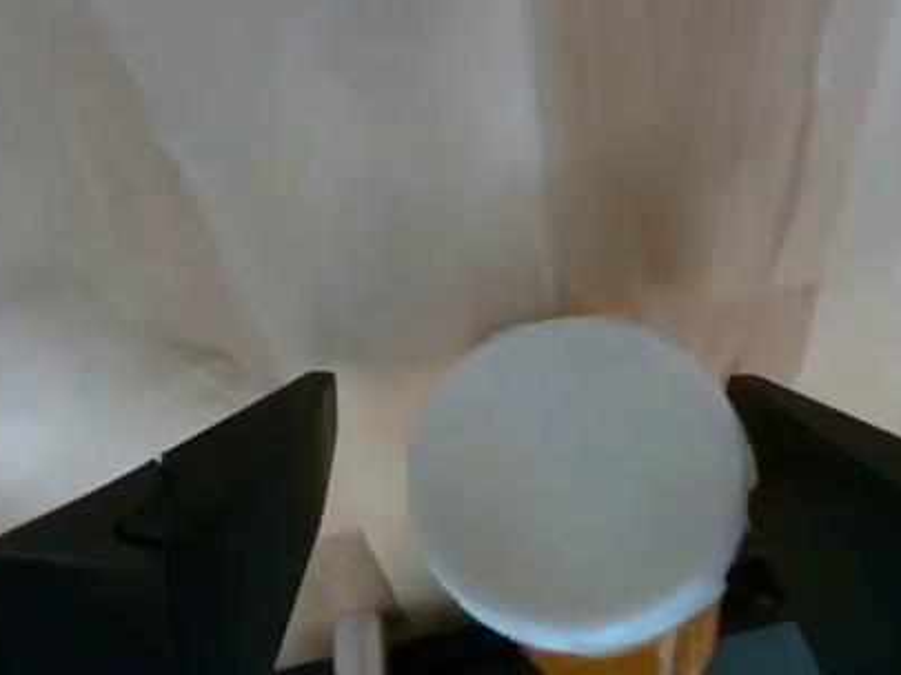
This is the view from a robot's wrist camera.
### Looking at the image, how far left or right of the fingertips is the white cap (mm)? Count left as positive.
-3

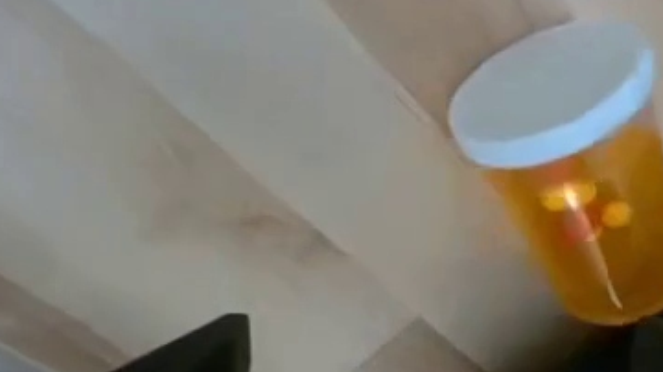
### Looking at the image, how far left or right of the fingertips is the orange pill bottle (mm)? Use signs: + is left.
-30

